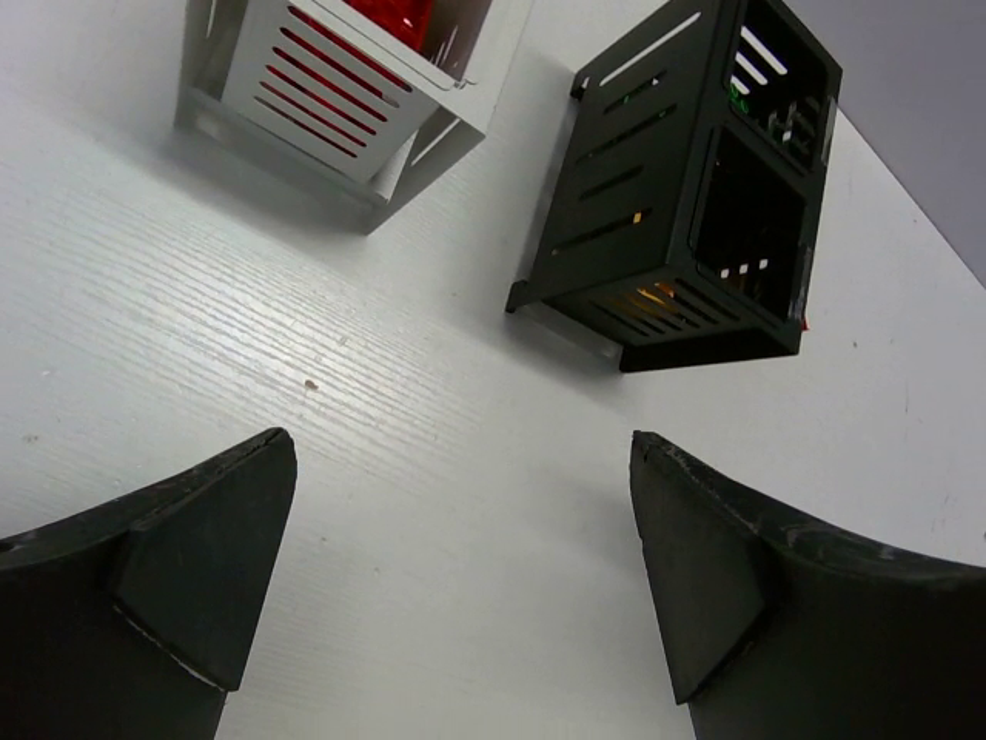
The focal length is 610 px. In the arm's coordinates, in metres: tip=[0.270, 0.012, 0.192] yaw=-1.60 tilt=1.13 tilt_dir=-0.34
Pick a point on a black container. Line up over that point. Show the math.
Black container: pixel (675, 250)
Going straight down, the gripper lands at: (274, 453)
Error right in the picture ≈ 0.136 m
Error up in the picture ≈ 0.091 m
Picture right, in the arm's axes = (cos(yaw), sin(yaw)) = (cos(-1.60), sin(-1.60)) = (-0.029, -1.000)
Picture up, in the arm's axes = (-sin(yaw), cos(yaw)) = (1.000, -0.029)
Move = error right * picture right + error up * picture up = 0.136 * (-0.029, -1.000) + 0.091 * (1.000, -0.029) = (0.087, -0.139) m
New position = tip + move = (0.270, 0.012) + (0.087, -0.139) = (0.357, -0.127) m
Length of the move = sqrt(0.087^2 + (-0.139)^2) = 0.164 m
Lined up to begin with (within 0.02 m)? 0.164 >= 0.02, so no
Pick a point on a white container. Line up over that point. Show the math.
White container: pixel (313, 85)
Going straight down, the gripper lands at: (274, 453)
Error right in the picture ≈ -0.015 m, ignoring height (the point only appears right of the landing spot because of the viewpoint)
Error up in the picture ≈ 0.147 m
Picture right, in the arm's axes = (cos(yaw), sin(yaw)) = (cos(-1.60), sin(-1.60)) = (-0.029, -1.000)
Picture up, in the arm's axes = (-sin(yaw), cos(yaw)) = (1.000, -0.029)
Move = error right * picture right + error up * picture up = -0.015 * (-0.029, -1.000) + 0.147 * (1.000, -0.029) = (0.147, 0.011) m
New position = tip + move = (0.270, 0.012) + (0.147, 0.011) = (0.417, 0.023) m
Length of the move = sqrt(0.147^2 + 0.011^2) = 0.147 m
Lined up to begin with (within 0.02 m)? 0.147 >= 0.02, so no
